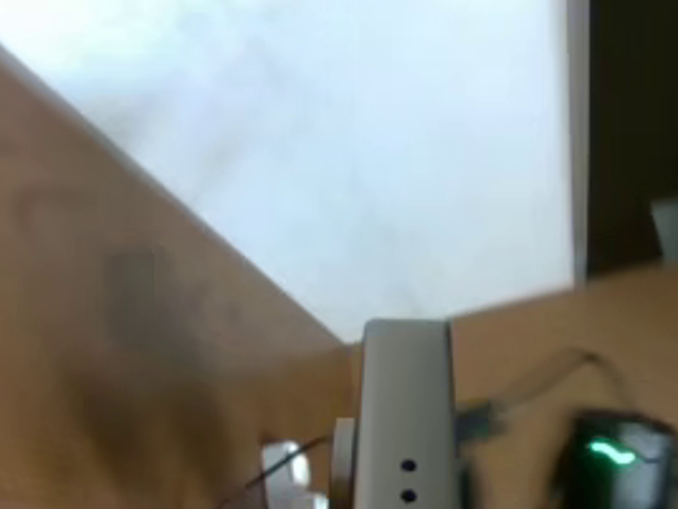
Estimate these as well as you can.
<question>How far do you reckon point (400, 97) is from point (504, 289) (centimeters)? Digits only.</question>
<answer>54</answer>
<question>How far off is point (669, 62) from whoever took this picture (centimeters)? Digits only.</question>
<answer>109</answer>
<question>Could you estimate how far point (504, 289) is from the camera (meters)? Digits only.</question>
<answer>1.15</answer>
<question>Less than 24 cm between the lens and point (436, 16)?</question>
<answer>nope</answer>
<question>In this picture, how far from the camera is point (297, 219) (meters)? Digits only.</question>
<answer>0.84</answer>
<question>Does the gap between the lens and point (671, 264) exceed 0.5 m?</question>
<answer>yep</answer>
